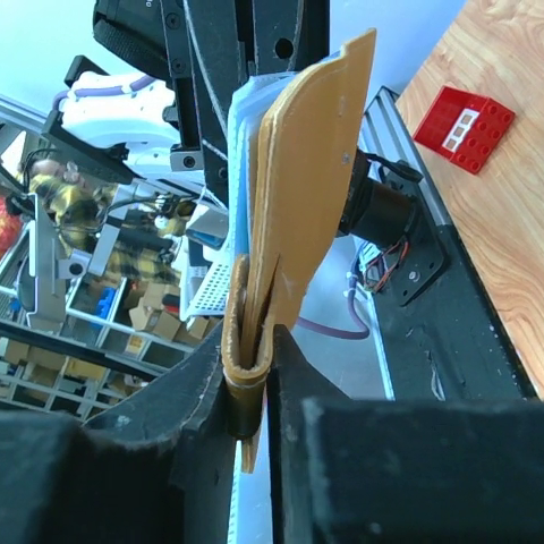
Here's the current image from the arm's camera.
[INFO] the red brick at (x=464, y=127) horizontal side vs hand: Right.
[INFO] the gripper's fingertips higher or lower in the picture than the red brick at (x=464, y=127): Lower.
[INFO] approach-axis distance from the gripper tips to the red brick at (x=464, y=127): 30.8 centimetres.
